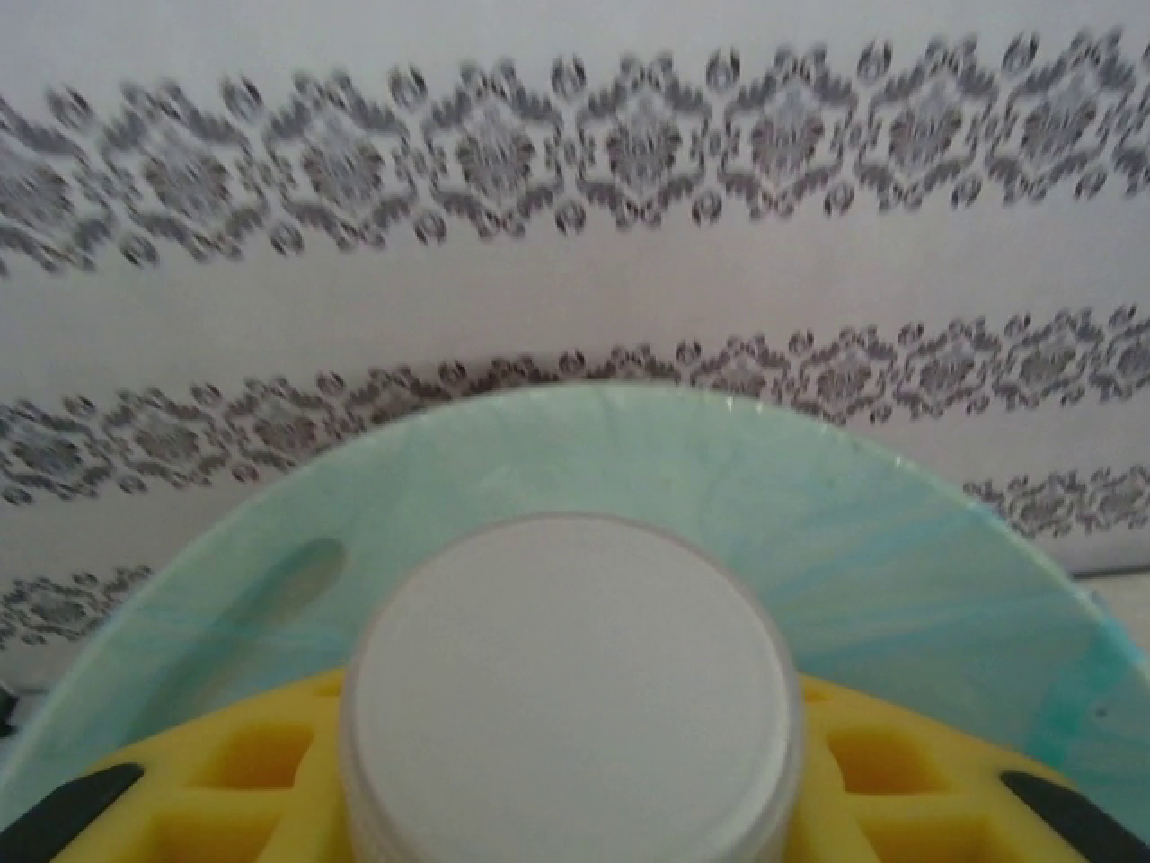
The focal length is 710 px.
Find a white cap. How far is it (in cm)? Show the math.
Position in the image: (572, 693)
Edge pixels: (345, 689), (798, 689)
Apparent span = 798 − 345 = 453 px
Real span ≈ 4.1 cm
Depth = focal length × real span / apparent span = 710 × 4.1 / 453 = 6.4 cm
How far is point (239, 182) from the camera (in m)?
0.275
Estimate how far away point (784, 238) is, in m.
0.321
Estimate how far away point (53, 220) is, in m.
0.276
